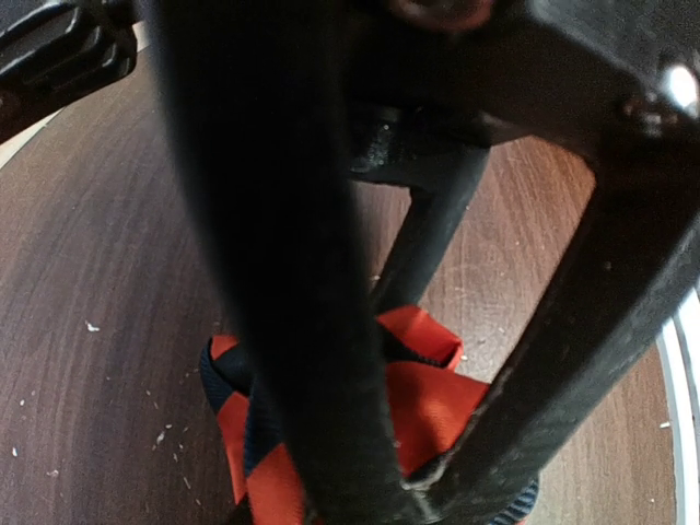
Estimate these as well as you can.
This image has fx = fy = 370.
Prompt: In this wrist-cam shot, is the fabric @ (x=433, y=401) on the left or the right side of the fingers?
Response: right

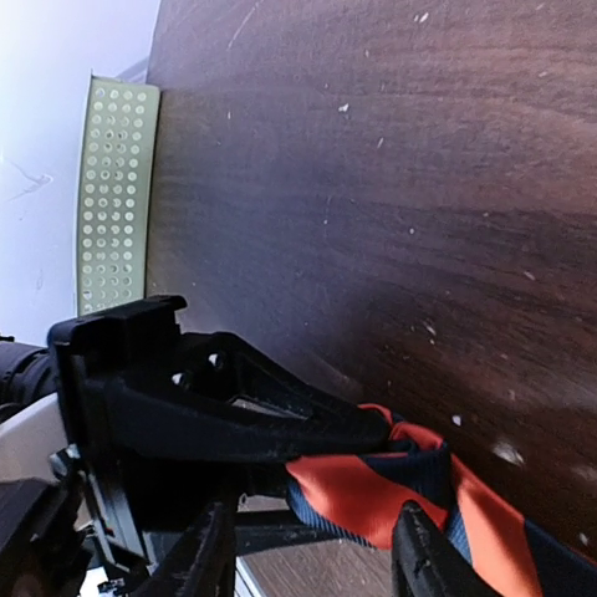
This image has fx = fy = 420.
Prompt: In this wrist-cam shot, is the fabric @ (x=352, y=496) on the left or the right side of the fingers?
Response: right

